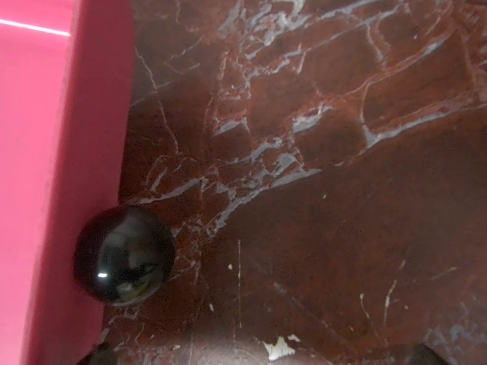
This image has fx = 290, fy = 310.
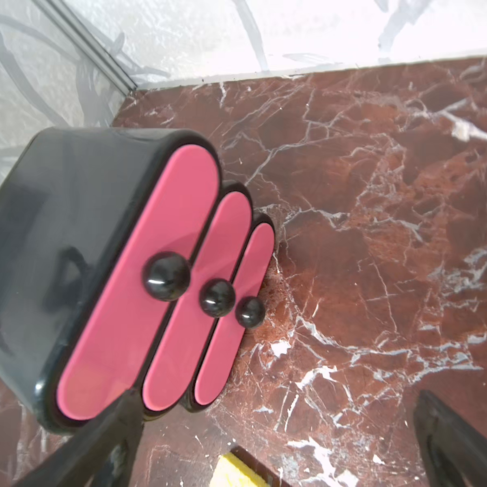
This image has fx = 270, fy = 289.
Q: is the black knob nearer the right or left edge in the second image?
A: Left
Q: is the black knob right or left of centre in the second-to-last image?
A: Left
